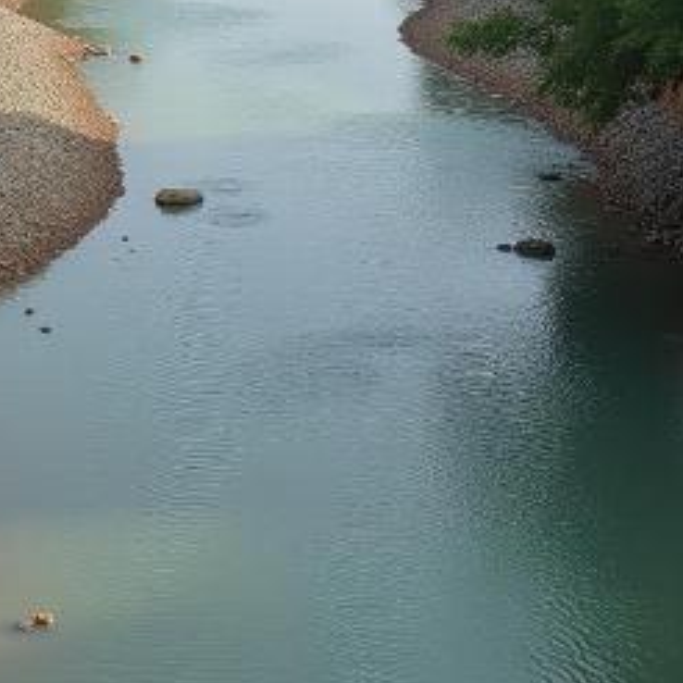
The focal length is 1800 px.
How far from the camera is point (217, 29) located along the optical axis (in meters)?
42.4

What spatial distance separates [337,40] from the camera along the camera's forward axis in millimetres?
41326

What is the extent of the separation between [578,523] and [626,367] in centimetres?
448

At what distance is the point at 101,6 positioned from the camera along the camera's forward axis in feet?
146

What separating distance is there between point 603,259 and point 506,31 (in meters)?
3.84

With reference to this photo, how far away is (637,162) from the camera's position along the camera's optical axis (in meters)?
32.1

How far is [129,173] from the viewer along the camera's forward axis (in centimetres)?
3206

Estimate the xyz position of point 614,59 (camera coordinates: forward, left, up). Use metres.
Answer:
(26.58, -4.00, 4.14)

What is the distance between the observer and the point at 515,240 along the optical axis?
2903 centimetres

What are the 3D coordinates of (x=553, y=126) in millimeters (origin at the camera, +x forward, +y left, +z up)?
(35066, -4098, 4176)

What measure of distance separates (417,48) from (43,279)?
15.8 m

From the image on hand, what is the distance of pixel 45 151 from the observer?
31.6 m

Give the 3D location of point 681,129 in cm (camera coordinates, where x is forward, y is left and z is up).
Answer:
(3253, -605, 381)

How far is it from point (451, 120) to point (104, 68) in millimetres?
8309

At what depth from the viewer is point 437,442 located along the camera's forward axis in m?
22.4

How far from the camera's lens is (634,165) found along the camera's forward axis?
32100mm
